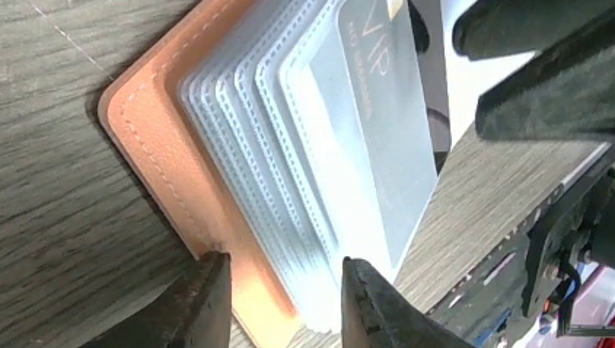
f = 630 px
The z-distance from the camera to the surface at (16, 153) is 0.103 meters.
The camera is separated from the surface at (398, 254) by 0.176 meters.
Ranking the surface at (475, 251) and the surface at (80, 206) by depth, the farther comes out as the surface at (475, 251).
Relative to the camera, the surface at (309, 316) sits at a depth of 0.166 meters.
